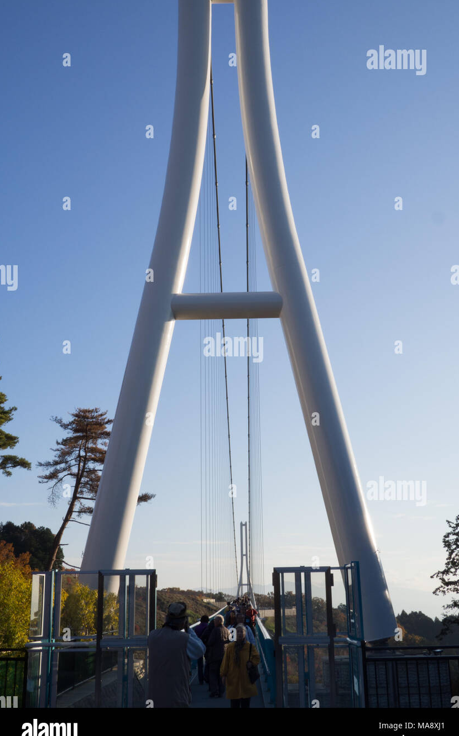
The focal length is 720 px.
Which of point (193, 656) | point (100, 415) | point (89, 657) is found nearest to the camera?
point (193, 656)

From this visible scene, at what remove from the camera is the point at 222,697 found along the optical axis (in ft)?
29.4

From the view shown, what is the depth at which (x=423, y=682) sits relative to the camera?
7.18 m

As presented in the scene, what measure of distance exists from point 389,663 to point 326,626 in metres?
0.97

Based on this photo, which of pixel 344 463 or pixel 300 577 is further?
pixel 344 463

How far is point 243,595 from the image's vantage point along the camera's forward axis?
6584 cm

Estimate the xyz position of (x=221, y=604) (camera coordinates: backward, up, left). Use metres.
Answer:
(-51.50, -16.91, 0.57)

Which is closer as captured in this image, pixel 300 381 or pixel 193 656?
pixel 193 656

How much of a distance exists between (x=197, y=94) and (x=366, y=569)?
835cm

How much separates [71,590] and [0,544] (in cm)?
2131

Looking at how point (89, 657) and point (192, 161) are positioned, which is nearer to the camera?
point (89, 657)

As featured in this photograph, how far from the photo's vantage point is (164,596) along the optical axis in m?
36.3

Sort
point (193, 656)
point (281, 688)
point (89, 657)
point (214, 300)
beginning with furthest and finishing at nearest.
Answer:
point (214, 300), point (89, 657), point (281, 688), point (193, 656)

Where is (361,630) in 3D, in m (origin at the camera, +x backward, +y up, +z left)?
(-6.44, -2.35, -1.18)

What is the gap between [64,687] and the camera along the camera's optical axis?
8.25 meters

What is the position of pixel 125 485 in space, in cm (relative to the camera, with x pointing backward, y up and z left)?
(-1006, -164, 144)

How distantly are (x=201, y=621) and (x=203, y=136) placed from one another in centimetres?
804

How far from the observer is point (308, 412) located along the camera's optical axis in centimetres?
1077

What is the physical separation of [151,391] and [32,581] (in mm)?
4033

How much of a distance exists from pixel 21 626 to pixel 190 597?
126ft

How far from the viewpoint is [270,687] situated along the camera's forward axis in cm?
813

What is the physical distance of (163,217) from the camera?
1158 cm

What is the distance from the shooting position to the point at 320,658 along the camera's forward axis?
21.6ft
